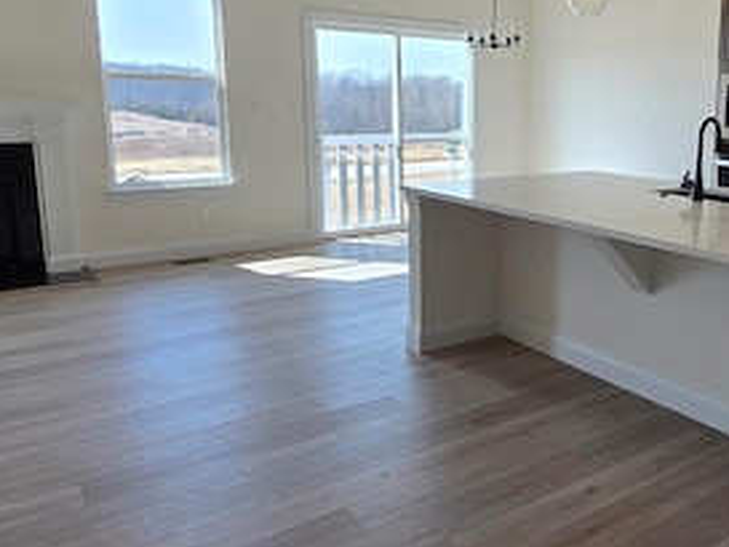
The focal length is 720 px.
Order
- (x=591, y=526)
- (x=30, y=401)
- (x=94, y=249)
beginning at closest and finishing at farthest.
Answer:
(x=591, y=526) → (x=30, y=401) → (x=94, y=249)

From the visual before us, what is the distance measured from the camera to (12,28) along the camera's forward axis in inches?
215

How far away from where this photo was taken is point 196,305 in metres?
4.89

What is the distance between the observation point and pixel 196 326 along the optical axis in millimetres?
4461

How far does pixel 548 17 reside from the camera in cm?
687

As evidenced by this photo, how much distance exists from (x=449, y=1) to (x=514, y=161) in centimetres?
174

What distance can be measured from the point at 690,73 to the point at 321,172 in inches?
130

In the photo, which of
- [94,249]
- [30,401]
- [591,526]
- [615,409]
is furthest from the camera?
[94,249]

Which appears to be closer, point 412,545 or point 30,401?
point 412,545

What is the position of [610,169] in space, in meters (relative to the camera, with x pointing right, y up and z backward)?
(2.32, 0.99, -6.43)

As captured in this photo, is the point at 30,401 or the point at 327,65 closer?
the point at 30,401

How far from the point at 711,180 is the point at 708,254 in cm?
349

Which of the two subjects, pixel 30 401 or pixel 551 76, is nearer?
pixel 30 401

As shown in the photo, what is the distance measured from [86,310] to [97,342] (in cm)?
69

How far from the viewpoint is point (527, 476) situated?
251 centimetres

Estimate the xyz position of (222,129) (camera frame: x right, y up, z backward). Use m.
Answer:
(-1.04, 1.18, -6.22)

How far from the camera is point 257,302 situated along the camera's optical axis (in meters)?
4.87

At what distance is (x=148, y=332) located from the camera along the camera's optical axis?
4.42 meters

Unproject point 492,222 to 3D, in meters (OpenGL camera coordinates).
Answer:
(0.69, 0.27, -3.75)

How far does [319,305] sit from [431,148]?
2.93m

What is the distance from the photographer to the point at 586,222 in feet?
8.04

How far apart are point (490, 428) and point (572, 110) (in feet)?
15.4

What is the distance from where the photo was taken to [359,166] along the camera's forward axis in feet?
22.5
